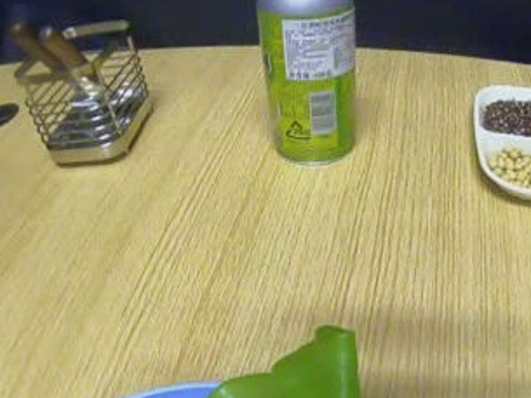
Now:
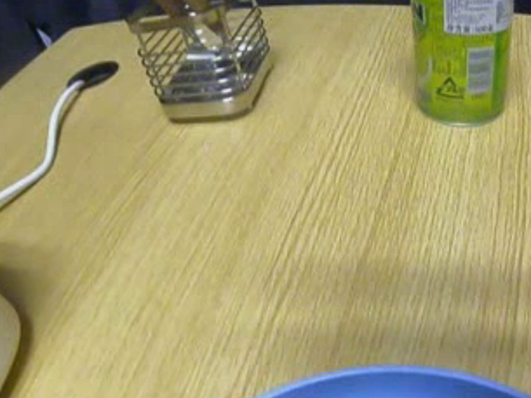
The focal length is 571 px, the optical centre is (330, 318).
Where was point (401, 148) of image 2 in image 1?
[254, 187]
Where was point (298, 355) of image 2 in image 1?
[145, 374]
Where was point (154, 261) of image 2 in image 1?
[31, 294]
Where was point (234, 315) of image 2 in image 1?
[94, 341]
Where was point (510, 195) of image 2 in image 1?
[346, 227]
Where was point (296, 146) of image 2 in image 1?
[162, 187]
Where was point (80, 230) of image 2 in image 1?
out of view
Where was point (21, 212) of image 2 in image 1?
out of view
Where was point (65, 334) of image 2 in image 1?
out of view
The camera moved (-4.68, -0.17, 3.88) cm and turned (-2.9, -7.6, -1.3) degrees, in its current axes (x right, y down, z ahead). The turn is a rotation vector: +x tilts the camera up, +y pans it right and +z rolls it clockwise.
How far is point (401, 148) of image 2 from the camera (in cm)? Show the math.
Same point in image 1: (254, 187)
Lens distortion: too large to triangulate
Depth by eye ≈ 36.7 cm
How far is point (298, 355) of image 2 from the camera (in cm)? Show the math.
Same point in image 1: (145, 374)
Lens distortion: too large to triangulate
Depth by eye ≈ 28.0 cm
